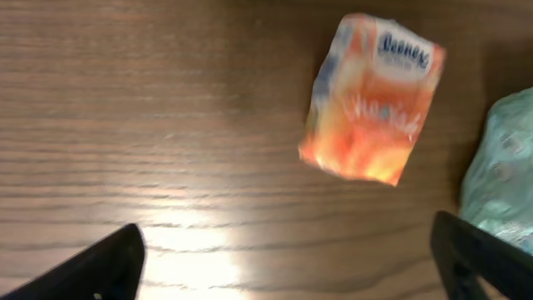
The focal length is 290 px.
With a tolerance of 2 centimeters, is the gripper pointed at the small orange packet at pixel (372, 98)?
no

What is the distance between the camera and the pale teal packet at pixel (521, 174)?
about 15.3 centimeters

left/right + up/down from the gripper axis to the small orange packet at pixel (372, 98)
4.3 centimeters to the right; 3.0 centimeters up

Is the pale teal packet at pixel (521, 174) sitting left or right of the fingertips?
right

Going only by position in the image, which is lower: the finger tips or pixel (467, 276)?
pixel (467, 276)

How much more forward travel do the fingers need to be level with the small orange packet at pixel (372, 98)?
about 6.0 centimeters

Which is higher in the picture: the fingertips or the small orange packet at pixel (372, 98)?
the small orange packet at pixel (372, 98)

